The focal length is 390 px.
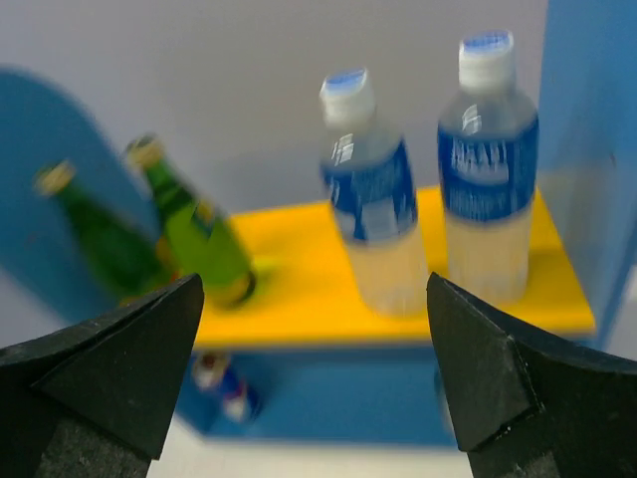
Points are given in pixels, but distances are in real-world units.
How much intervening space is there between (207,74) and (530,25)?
1.282 feet

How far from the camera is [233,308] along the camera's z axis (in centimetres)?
41.4

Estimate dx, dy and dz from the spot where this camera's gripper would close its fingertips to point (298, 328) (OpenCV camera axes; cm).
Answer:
(-2.1, 6.8, 22.3)

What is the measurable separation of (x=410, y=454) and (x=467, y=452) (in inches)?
18.59

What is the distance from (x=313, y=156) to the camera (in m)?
0.577

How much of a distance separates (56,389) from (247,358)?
0.650m

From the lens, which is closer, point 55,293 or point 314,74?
point 55,293

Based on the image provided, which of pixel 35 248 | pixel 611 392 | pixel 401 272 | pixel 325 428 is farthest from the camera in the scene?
pixel 325 428

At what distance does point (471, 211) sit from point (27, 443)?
264mm

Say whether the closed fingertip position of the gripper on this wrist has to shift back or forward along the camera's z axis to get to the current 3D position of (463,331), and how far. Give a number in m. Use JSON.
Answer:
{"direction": "back", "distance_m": 0.041}

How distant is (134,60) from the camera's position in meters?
0.509

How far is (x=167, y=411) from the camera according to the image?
11.9cm

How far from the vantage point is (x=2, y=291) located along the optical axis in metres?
0.673

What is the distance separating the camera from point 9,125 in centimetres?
36.8

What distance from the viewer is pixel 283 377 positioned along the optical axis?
25.15 inches

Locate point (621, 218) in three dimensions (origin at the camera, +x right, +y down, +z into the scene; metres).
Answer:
(0.181, -0.011, 0.237)

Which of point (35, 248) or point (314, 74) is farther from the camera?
point (314, 74)

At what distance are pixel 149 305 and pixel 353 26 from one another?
1.445 ft

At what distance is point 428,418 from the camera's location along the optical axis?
20.89 inches

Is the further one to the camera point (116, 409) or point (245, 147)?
point (245, 147)

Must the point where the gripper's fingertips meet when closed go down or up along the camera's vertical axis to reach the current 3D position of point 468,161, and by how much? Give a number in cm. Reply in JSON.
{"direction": "up", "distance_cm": 6.6}

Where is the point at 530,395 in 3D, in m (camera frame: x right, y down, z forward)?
(0.038, 0.029, 0.072)

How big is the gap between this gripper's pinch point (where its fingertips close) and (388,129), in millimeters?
155

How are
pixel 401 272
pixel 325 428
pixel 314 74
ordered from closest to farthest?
pixel 401 272 < pixel 314 74 < pixel 325 428

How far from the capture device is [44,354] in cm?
7.3

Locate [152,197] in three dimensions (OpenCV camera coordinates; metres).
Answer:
(-0.152, -0.034, 0.341)

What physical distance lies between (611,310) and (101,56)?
2.057 ft
